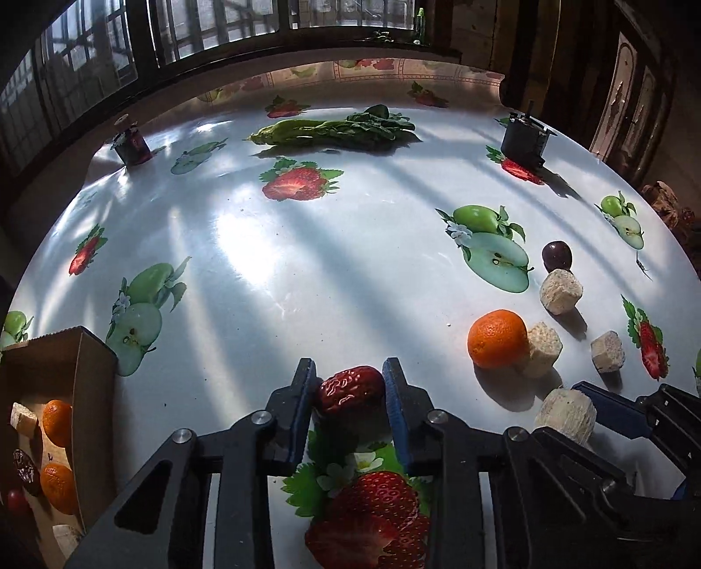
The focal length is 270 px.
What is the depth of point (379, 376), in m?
0.11
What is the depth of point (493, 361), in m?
0.11
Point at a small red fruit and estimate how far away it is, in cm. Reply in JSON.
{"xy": [354, 388], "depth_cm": 10.5}
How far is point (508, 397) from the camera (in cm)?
11.6
